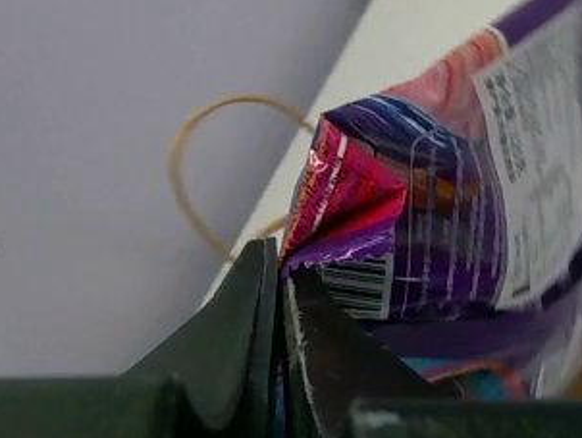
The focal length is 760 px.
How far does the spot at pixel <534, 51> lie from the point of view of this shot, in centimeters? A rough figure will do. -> Depth: 17 centimeters.
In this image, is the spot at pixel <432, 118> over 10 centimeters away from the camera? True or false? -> True.
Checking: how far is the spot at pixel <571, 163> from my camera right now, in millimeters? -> Maybe 188 millimeters.
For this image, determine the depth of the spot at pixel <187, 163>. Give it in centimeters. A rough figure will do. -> 93 centimeters or so.
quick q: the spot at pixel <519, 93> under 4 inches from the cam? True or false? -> False.
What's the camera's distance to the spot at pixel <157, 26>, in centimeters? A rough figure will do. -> Somewhere near 87 centimeters.
